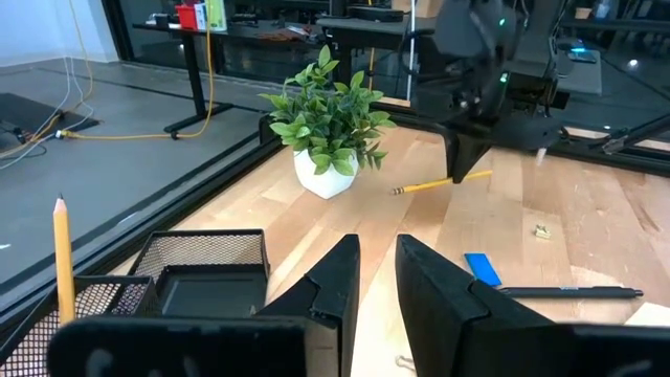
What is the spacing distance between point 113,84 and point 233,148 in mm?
2405

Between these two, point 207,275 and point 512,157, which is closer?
point 207,275

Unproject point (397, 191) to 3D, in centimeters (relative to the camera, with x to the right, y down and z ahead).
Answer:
(8.4, -0.1, 48.5)

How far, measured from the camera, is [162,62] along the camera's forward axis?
434.3cm

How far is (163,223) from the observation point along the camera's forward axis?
39.0 centimetres

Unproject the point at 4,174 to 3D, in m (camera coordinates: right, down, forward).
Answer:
(-2.179, -0.116, 2.196)

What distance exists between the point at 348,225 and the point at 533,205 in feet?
0.865

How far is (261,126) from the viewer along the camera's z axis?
0.642 meters

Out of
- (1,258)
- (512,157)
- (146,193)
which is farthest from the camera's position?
(146,193)

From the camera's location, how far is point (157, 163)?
93.53 inches

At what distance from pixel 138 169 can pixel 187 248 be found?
233.8cm

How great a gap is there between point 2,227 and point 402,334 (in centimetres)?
231.6

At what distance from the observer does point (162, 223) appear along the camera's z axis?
0.390 m

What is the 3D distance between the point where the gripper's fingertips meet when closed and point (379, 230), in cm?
30.6

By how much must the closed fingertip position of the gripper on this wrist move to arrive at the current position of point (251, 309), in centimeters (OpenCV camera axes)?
(-8.7, 8.6, 19.3)

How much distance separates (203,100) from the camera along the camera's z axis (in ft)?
9.992

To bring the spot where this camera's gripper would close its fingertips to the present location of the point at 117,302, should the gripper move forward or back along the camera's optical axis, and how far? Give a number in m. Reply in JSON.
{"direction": "forward", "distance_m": 0.100}

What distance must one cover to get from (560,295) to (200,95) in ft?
10.407

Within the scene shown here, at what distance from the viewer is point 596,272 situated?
14.22 inches

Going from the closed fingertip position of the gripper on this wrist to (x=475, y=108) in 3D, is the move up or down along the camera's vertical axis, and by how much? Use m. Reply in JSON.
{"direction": "up", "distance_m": 0.110}

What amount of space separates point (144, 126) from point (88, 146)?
466 millimetres

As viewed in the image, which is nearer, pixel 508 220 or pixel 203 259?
pixel 203 259

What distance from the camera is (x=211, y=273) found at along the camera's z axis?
0.339m

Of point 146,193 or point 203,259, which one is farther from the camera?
point 146,193

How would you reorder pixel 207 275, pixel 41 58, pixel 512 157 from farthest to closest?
pixel 41 58, pixel 512 157, pixel 207 275

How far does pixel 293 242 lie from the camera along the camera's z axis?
1.272 feet

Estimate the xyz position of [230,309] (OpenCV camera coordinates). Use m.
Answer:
(-0.096, 0.105, 0.302)
